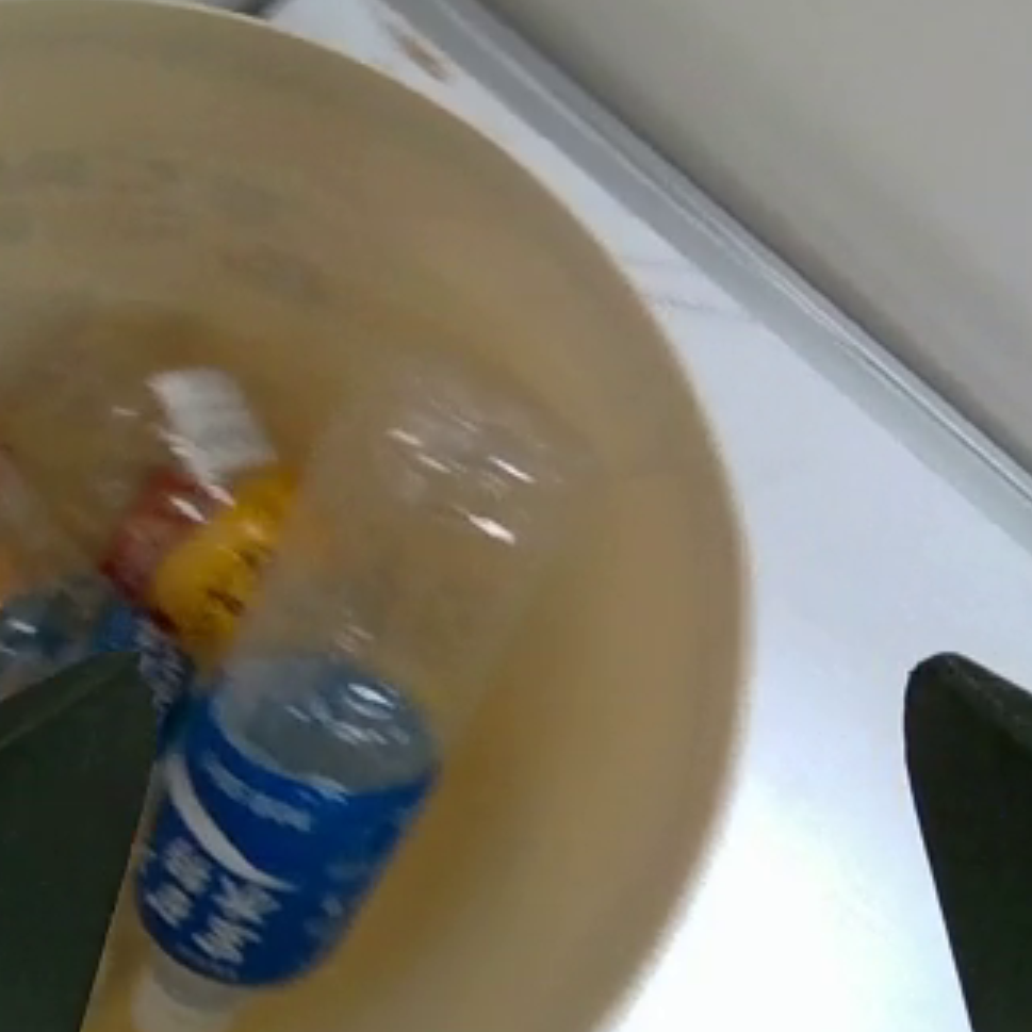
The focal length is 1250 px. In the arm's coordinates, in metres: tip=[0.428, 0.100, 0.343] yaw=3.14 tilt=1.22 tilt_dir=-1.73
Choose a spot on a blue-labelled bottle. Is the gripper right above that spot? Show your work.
Blue-labelled bottle: pixel (298, 765)
Spot straight below the gripper: (281, 797)
Gap right in the image ≈ 0.003 m
Gap up in the image ≈ 0.008 m
Image right, in the arm's axes = (cos(yaw), sin(yaw)) = (cos(3.14), sin(3.14)) = (-1.000, 0.002)
Image up, in the arm's axes = (-sin(yaw), cos(yaw)) = (-0.002, -1.000)
Move = gap right * image right + gap up * image up = 0.003 * (-1.000, 0.002) + 0.008 * (-0.002, -1.000) = (-0.003, -0.008) m
Target = tip + move = (0.428, 0.100) + (-0.003, -0.008) = (0.425, 0.092) m
Length of the move = sqrt((-0.003)^2 + (-0.008)^2) = 0.009 m
Lined up (within 0.02 m)? 0.009 < 0.02, so yes
